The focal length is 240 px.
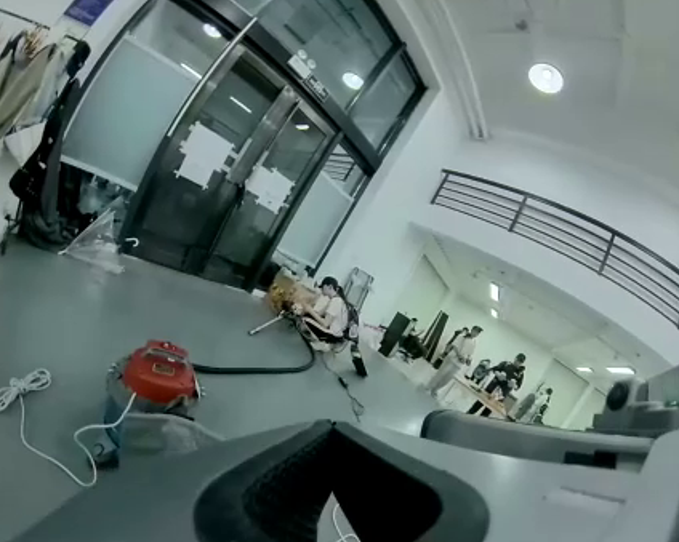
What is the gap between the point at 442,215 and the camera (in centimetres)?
428.7

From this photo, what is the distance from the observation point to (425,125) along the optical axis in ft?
12.558

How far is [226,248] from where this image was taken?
2778 mm

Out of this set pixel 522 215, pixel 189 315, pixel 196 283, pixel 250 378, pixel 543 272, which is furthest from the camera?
pixel 522 215

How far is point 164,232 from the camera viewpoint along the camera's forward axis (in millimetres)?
2205

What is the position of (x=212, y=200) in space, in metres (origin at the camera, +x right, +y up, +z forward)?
(-1.374, 0.801, 2.448)

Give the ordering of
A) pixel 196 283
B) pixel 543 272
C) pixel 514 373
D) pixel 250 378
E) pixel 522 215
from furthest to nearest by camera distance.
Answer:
pixel 514 373 → pixel 522 215 → pixel 543 272 → pixel 196 283 → pixel 250 378

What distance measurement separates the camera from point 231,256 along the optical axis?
9.399ft

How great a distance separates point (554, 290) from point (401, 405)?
9.681 feet

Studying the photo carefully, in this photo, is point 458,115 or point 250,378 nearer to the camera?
point 250,378

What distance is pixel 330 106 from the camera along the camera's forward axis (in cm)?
285.9

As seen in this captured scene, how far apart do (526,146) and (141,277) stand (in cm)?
631.8

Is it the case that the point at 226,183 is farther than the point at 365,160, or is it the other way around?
the point at 365,160

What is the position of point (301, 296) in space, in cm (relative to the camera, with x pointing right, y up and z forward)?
(-50.8, -34.1, 321.9)

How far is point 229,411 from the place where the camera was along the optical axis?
1063 millimetres

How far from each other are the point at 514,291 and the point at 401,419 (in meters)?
4.160

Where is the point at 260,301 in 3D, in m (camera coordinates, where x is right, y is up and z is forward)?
(-1.061, -0.394, 3.115)

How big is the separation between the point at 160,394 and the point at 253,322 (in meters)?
1.907

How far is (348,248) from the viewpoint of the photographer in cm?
379.5

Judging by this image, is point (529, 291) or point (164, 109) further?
point (529, 291)

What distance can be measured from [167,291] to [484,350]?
8.680 meters

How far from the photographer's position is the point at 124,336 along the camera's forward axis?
1065 millimetres

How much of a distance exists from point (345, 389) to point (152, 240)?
2.477 m
